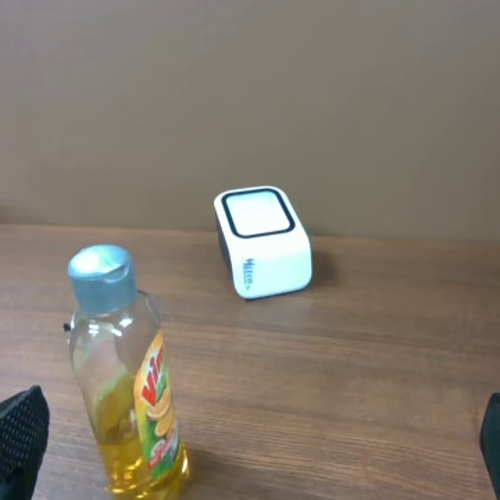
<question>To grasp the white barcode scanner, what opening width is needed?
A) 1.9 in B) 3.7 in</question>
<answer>B</answer>
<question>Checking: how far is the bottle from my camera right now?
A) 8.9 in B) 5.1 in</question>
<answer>A</answer>
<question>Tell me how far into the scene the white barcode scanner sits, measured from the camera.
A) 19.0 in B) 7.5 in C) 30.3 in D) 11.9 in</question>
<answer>A</answer>
